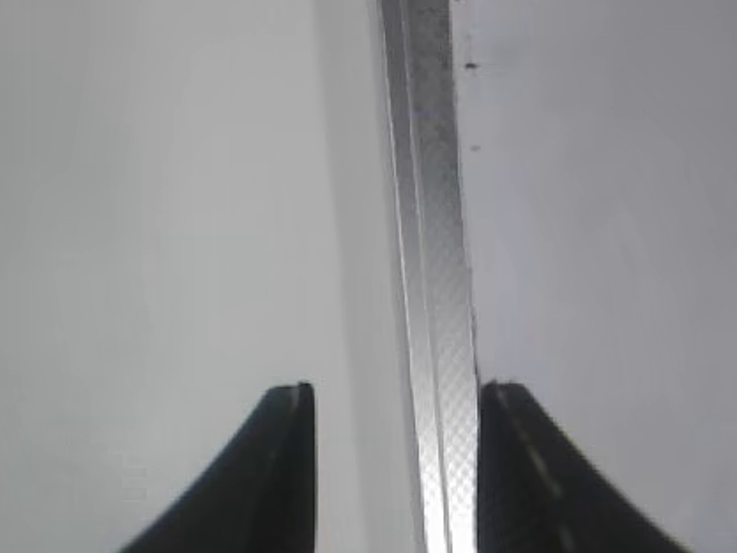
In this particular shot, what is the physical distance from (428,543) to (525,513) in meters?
0.16

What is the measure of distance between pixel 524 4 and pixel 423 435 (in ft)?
0.37

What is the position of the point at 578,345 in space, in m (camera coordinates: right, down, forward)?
(0.054, 0.018, 0.226)

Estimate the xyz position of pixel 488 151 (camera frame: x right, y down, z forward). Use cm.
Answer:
(3.0, -3.1, 21.1)

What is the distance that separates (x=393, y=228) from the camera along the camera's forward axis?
0.720ft

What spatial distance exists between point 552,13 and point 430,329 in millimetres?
84

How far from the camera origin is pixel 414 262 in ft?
0.72

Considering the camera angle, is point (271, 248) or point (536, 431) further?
point (271, 248)

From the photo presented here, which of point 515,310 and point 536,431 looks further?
point 515,310

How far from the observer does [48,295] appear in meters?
0.23

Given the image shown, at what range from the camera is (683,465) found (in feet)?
0.77

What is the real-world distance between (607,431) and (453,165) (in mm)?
83

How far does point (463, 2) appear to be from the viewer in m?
0.20

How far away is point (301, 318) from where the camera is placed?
0.745 ft

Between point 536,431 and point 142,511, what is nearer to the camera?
point 536,431

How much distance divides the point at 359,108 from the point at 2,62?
0.283 feet

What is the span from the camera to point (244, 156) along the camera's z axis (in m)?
0.21

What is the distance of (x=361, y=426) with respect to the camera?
0.24 m

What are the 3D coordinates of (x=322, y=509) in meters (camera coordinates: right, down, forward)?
(-0.013, 0.064, 0.244)

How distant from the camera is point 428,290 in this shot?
0.22m

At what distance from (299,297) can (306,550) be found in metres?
0.12
